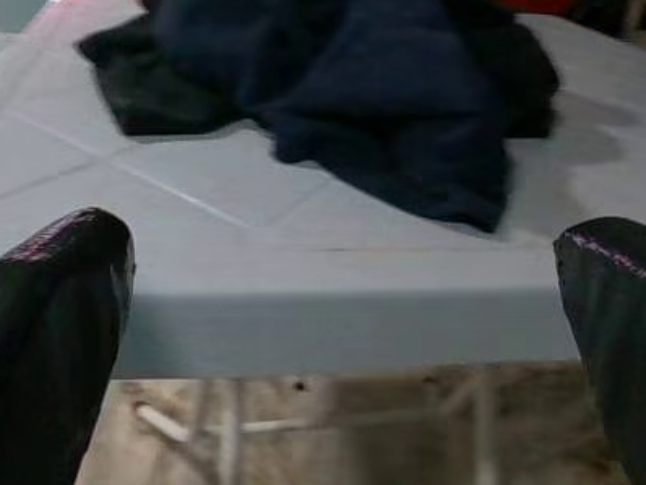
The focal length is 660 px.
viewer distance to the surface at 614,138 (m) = 0.480
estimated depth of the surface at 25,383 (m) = 0.066
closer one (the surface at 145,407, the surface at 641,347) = surface at 641,347
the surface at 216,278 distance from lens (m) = 0.255
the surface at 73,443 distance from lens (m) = 0.080
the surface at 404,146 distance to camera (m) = 0.343
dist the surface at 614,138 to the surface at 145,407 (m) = 0.904
